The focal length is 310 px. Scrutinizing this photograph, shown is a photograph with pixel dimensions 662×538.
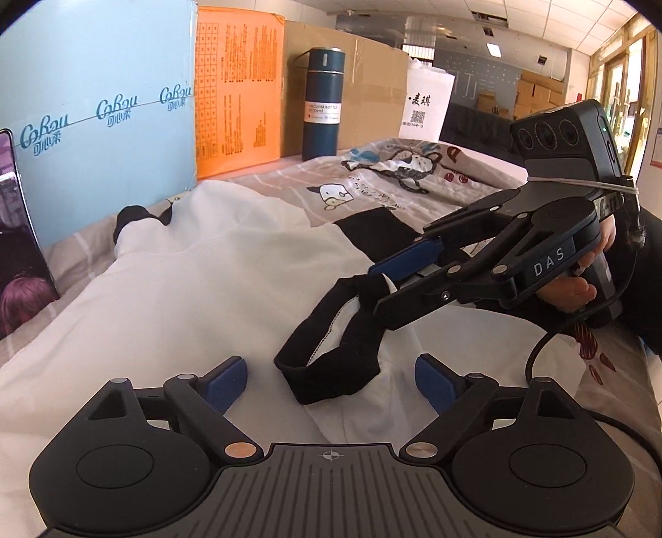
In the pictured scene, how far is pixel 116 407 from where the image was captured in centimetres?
7.2

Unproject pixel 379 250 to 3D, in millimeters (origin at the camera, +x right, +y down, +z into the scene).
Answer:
(40, -29, 265)

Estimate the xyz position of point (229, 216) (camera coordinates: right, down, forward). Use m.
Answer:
(-0.090, -0.060, 0.255)

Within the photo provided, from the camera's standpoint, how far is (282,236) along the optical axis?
24.6cm

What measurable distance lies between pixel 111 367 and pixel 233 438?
0.127 metres

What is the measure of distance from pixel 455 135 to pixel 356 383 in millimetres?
2059

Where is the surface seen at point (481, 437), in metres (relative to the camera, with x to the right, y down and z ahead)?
(0.034, 0.035, 0.059)

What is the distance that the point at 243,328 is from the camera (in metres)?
0.175

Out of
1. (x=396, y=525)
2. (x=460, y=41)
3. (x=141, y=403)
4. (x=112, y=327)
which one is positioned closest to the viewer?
(x=396, y=525)

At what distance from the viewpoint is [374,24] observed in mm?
4337

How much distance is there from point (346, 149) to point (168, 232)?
1.819 feet

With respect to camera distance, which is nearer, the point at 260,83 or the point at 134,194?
the point at 134,194

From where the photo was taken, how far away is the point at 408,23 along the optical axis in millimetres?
4112

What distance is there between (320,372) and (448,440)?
0.078 metres

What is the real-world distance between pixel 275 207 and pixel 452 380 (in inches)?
8.46

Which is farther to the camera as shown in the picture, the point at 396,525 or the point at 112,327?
the point at 112,327

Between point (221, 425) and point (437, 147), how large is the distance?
0.567m

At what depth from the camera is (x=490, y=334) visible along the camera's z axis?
188 mm

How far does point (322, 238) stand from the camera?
25.7 cm

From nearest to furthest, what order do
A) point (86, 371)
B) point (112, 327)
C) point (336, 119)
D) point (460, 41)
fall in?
point (86, 371) < point (112, 327) < point (336, 119) < point (460, 41)

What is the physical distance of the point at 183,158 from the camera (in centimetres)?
34.8

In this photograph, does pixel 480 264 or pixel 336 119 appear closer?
pixel 480 264

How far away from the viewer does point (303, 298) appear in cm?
20.3
